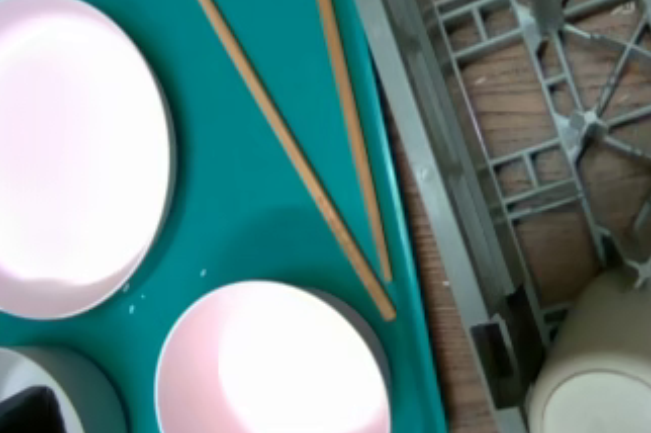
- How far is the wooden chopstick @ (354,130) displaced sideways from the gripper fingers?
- Approximately 1.2 centimetres to the left.
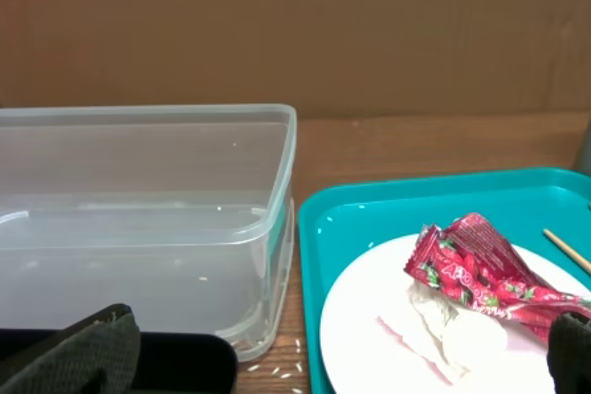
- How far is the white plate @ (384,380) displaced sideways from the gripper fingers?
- Approximately 2.4 centimetres to the right.
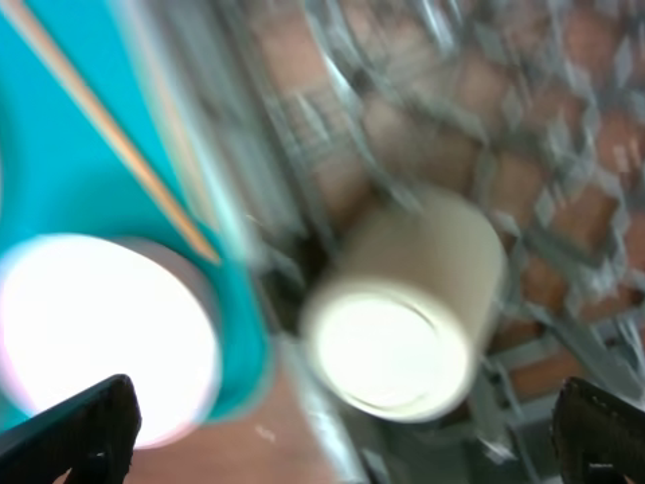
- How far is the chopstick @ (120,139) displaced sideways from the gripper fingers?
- Approximately 12.7 centimetres to the left.
